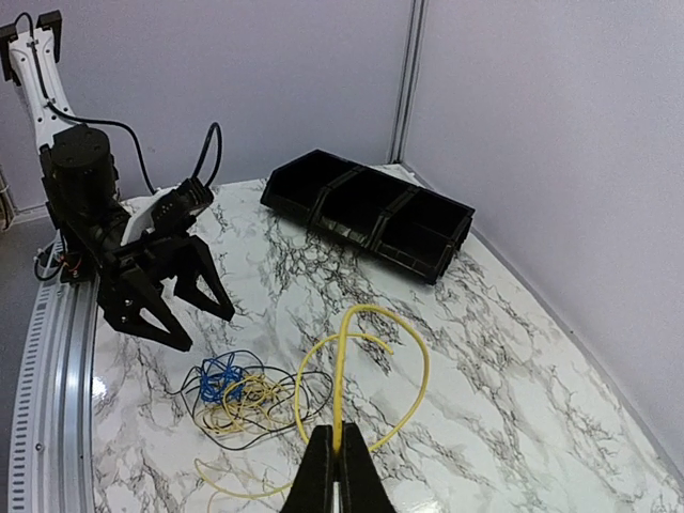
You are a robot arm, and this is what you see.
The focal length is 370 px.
depth to pixel column 131, row 118 (centimeters): 68.4
farther one between pixel column 55, row 285 and pixel column 342, row 57: pixel column 342, row 57
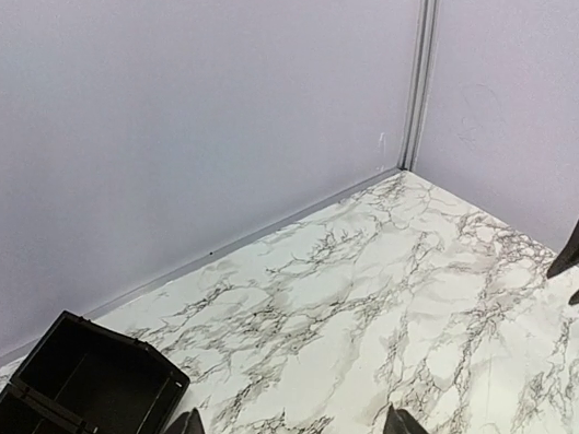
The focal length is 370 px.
depth to pixel column 15, row 30 (centimeters): 29.1
farther one between pixel column 447, row 210 and pixel column 15, row 98: pixel column 447, row 210
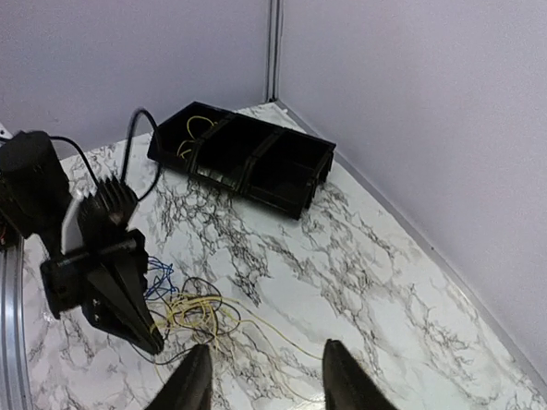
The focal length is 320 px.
depth to pixel column 408, row 394 (centimeters): 36.8
farther one between pixel column 350, row 287 and pixel column 302, row 370: pixel column 350, row 287
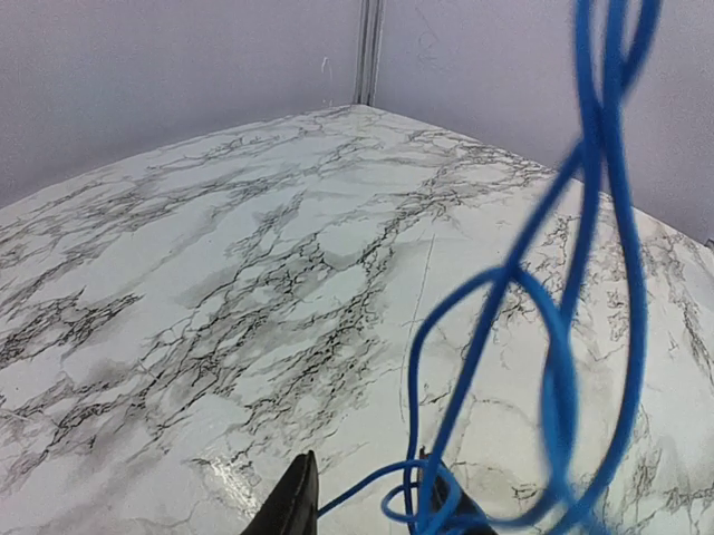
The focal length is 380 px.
depth to pixel column 119, row 322 (centimeters): 21.2
farther one between pixel column 271, row 437 and pixel column 473, row 73: pixel column 473, row 73
